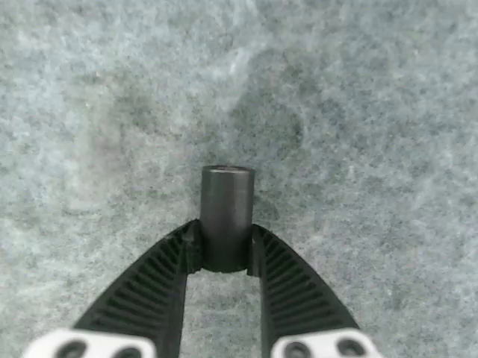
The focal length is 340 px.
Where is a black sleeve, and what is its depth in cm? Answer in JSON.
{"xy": [225, 202], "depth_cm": 11.5}
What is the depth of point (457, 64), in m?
0.121
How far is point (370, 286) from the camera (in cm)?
13.9
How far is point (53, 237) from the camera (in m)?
0.137
